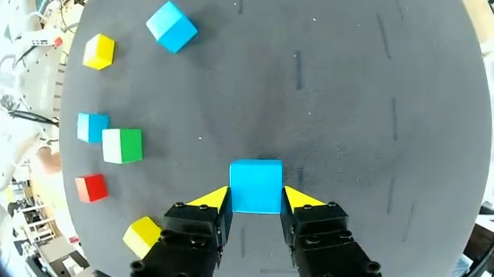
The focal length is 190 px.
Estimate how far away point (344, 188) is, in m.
0.13
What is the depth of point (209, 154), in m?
0.14
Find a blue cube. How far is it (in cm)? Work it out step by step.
Position in the image: (255, 180)
Edges: (229, 186), (282, 186)
Apparent span = 282 - 229 = 53 px
Actual span ~ 3.0 cm
Depth = focal length * actual span / apparent span = 190 * 3.0 / 53 = 10.8 cm
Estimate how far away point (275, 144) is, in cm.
14.0
